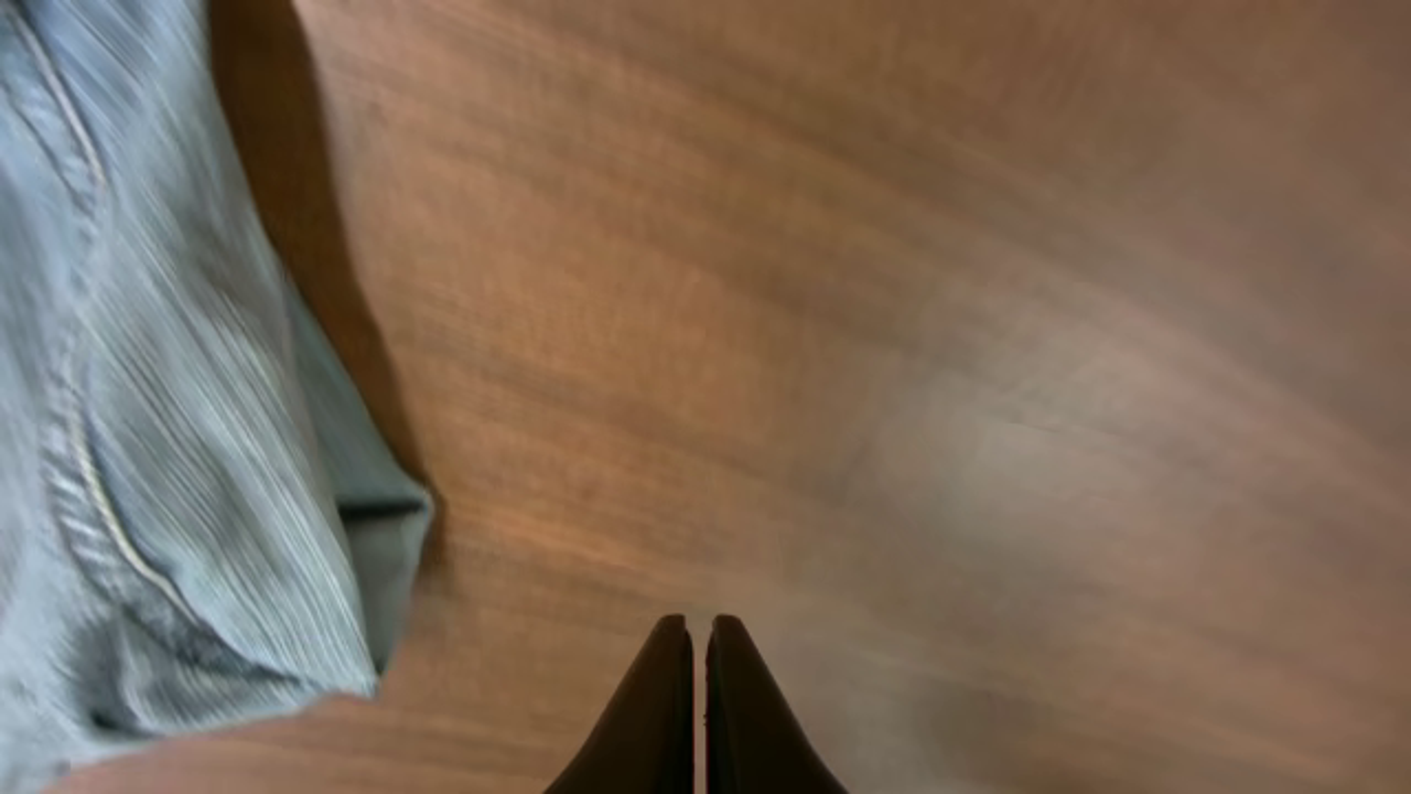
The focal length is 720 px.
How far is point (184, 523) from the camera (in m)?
0.149
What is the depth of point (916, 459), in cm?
23.8
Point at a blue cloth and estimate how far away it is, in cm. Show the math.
Location: (203, 598)
Edge pixels: (214, 93), (214, 726)
Span in pixels = 726 - 93 = 633 px
Actual span: about 14.3 cm
Depth = focal length * actual span / span in pixels = 720 * 14.3 / 633 = 16.3 cm
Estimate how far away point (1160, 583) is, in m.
0.286
